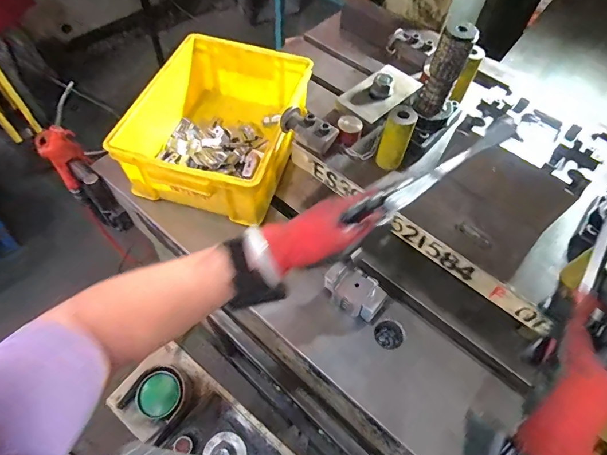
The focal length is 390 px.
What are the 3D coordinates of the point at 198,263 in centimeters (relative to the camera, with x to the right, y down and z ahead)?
(-10.4, 3.6, 38.3)

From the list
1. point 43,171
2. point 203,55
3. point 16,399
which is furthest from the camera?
point 43,171

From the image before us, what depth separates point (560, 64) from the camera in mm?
1141

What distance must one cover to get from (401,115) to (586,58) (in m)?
0.954

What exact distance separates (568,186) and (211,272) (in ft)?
1.514

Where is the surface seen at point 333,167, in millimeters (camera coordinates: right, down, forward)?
(48, -94, 609)

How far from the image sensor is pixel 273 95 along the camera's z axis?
32.72 inches

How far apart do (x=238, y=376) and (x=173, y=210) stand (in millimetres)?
830

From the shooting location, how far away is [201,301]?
0.378 m

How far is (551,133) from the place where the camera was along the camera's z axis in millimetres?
541

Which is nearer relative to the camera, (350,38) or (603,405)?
(603,405)

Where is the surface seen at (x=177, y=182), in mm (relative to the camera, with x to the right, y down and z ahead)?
(-200, -71, 614)

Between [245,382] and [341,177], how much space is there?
1000 mm

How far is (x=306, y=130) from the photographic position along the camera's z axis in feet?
1.980

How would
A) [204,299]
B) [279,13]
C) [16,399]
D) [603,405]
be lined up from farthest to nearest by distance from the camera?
1. [279,13]
2. [204,299]
3. [603,405]
4. [16,399]

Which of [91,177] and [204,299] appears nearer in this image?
[204,299]

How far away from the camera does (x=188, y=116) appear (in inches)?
32.78

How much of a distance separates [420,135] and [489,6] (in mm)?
1414

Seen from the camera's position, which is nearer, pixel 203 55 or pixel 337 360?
pixel 337 360

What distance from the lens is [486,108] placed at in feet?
1.814

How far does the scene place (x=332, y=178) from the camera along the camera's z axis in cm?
61.9

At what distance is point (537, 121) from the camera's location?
21.63 inches
